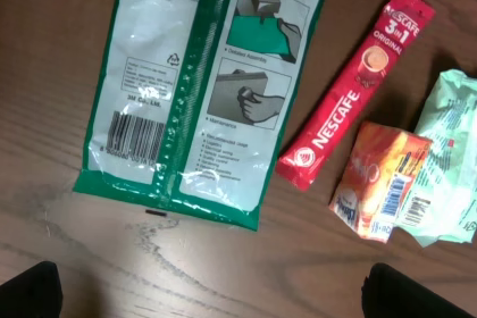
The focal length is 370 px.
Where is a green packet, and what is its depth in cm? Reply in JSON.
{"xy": [475, 122], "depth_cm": 25.9}
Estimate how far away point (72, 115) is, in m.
0.26
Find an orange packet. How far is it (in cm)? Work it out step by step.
Pixel: (390, 152)
Edge pixels: (357, 232), (398, 130)
Apparent size = √((398 − 357)² + (232 − 130)²) = 110 px
Actual size ≈ 7.1 cm
Depth = focal length × actual size / apparent size = 370 × 7.1 / 110 = 23.9 cm
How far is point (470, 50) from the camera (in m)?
0.27
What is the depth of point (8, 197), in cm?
27.5
